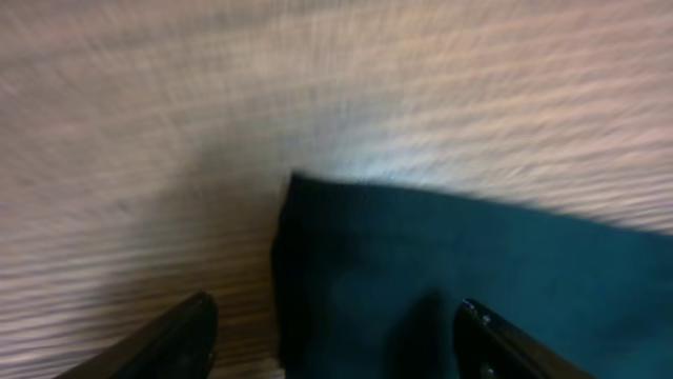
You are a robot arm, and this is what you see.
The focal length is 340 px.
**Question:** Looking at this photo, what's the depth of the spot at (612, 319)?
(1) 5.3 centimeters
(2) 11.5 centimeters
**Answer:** 2

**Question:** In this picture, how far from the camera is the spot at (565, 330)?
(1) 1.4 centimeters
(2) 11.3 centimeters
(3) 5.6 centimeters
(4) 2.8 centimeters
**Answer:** 2

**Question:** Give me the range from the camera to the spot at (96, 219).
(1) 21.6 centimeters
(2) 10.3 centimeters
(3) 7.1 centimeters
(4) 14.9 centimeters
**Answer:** 2

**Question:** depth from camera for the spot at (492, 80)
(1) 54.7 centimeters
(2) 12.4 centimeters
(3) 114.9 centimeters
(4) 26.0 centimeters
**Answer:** 2

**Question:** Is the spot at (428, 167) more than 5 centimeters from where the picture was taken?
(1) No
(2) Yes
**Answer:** 2

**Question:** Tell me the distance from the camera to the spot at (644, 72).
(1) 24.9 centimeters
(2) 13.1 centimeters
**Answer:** 2

